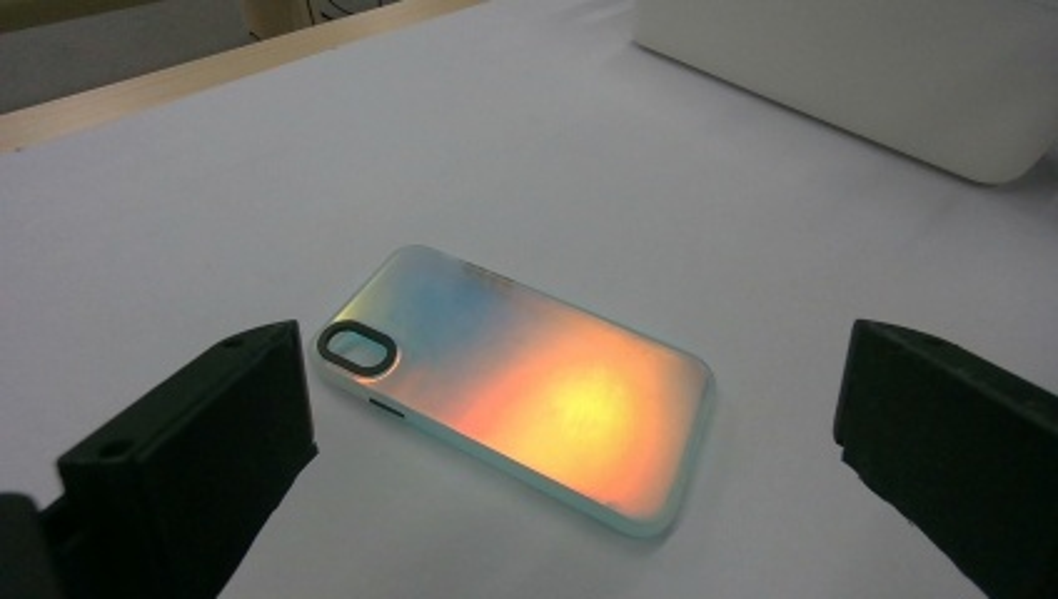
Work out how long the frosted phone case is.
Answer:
around 14.9 centimeters
